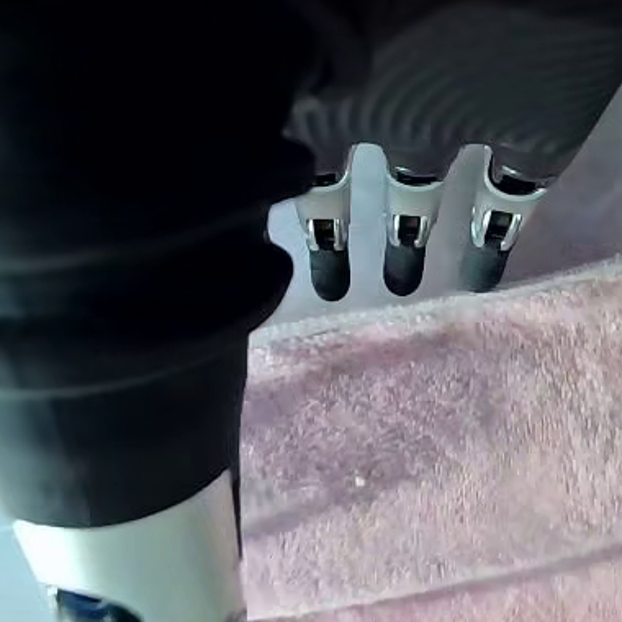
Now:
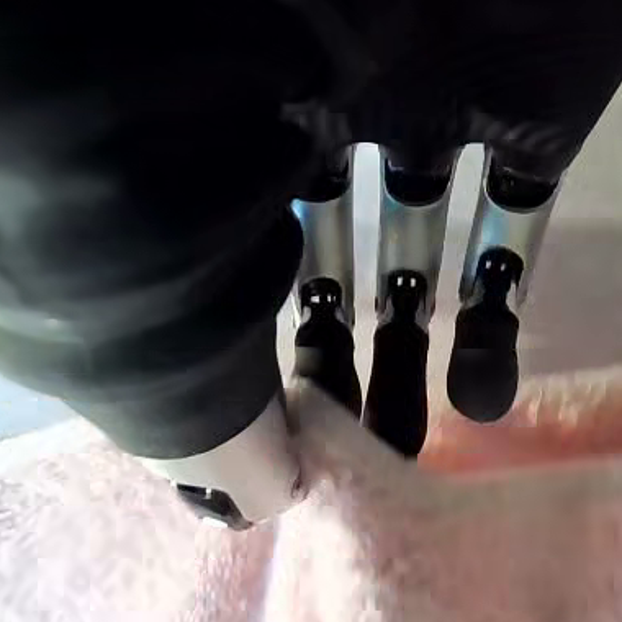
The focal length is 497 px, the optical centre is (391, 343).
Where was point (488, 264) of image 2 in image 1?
moved
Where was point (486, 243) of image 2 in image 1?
moved
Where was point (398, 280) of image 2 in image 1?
moved
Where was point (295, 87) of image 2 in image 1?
on the gripper
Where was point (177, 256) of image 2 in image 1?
on the gripper
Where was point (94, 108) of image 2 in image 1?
on the gripper
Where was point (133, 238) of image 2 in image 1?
on the gripper
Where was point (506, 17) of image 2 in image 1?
on the gripper
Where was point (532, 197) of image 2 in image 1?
on the gripper
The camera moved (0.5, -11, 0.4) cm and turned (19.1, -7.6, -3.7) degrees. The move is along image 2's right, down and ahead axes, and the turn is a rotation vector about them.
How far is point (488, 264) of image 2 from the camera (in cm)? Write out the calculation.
Match in image 1: it moved, so can't triangulate
Estimated depth ≈ 13.0 cm
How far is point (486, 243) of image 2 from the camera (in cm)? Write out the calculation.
Match in image 1: it moved, so can't triangulate
Estimated depth ≈ 12.8 cm
